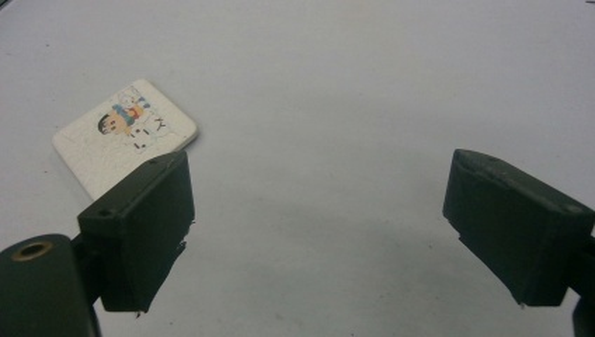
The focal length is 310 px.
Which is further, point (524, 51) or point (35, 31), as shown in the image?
point (35, 31)

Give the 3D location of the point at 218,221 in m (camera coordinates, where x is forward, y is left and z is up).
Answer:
(0.134, 0.035, -0.023)

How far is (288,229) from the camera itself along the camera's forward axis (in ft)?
0.43

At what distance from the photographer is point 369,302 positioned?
0.376 ft

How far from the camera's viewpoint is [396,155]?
0.15 metres

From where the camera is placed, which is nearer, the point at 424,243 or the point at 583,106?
the point at 424,243

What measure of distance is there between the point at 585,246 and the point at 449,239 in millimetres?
63

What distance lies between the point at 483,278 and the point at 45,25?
303mm

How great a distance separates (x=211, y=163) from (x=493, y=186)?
0.384ft

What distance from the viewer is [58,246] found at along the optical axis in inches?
2.44

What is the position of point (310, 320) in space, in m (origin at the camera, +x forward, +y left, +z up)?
(0.113, -0.005, -0.057)

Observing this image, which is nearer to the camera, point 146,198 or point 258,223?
point 146,198

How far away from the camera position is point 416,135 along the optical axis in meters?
0.15

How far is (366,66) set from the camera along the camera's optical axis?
175 mm

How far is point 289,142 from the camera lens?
0.499ft

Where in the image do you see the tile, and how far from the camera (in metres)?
(125, 138), 0.153 metres

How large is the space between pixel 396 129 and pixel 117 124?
0.14 m

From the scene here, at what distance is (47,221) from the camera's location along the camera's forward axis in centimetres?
13.9
